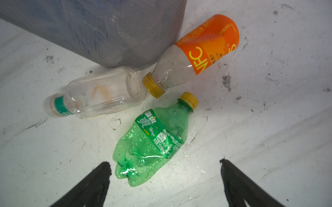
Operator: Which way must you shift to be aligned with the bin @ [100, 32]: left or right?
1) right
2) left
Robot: 2
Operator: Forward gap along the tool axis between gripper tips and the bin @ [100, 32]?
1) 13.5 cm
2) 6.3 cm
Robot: 2
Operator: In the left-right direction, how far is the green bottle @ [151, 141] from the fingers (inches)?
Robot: 0.7 in left
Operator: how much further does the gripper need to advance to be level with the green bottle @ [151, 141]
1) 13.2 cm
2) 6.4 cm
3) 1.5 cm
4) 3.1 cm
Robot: 2
